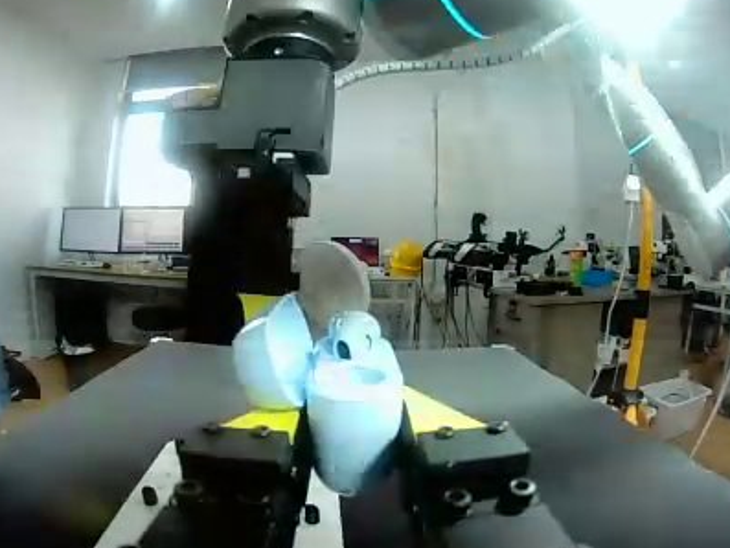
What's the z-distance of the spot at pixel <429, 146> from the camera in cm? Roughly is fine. It's 276 cm away.
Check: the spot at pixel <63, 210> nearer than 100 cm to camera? no
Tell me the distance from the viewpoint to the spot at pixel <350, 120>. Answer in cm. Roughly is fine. The depth is 273 cm.
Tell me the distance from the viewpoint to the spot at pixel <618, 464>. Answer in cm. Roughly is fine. Estimated at 28 cm.
